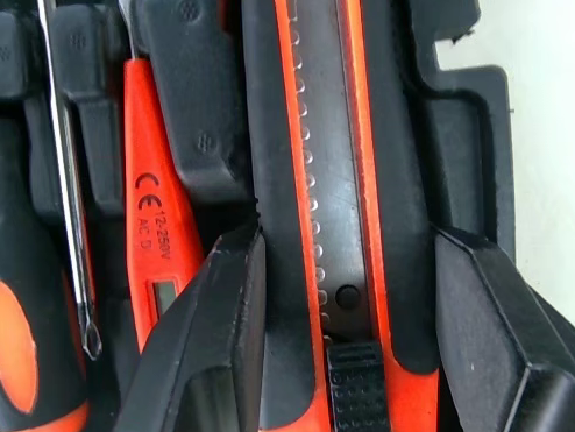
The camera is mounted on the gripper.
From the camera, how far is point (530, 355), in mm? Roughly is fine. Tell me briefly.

Somewhere near 56 millimetres.

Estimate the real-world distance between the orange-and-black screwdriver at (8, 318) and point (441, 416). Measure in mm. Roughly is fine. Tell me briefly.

approx 95 millimetres

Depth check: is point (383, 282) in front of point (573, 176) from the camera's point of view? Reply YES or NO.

YES

